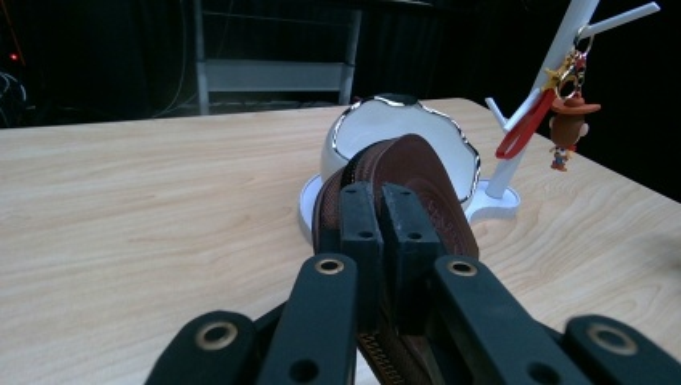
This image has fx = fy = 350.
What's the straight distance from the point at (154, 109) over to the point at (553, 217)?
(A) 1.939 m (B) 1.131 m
A
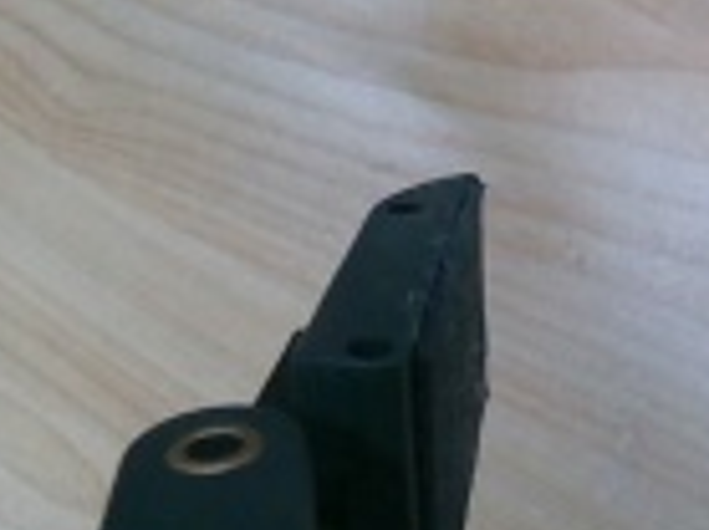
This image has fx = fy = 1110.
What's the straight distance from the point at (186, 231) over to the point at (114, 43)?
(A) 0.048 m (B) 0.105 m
A
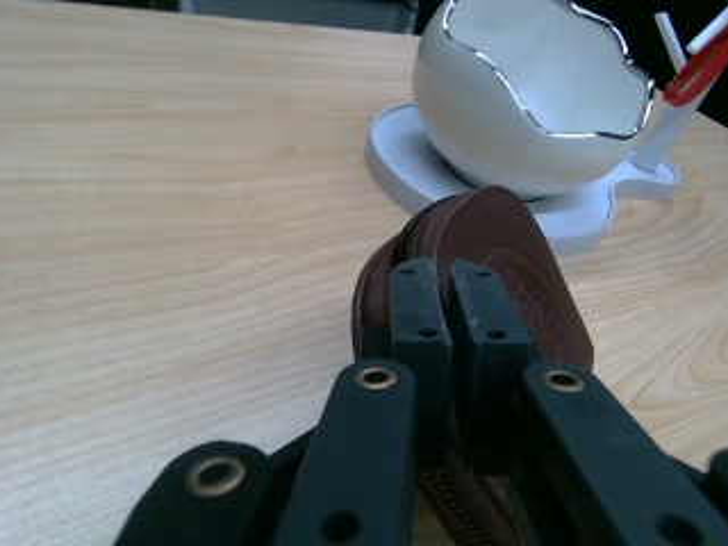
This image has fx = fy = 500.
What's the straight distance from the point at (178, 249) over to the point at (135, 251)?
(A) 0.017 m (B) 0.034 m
A
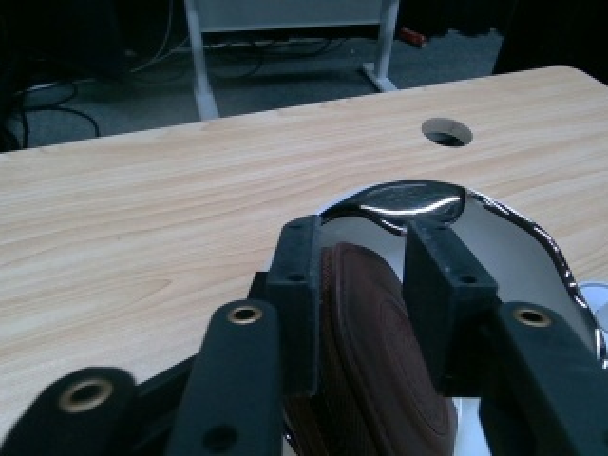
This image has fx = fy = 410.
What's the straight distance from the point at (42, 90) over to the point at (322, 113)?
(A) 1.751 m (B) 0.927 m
A
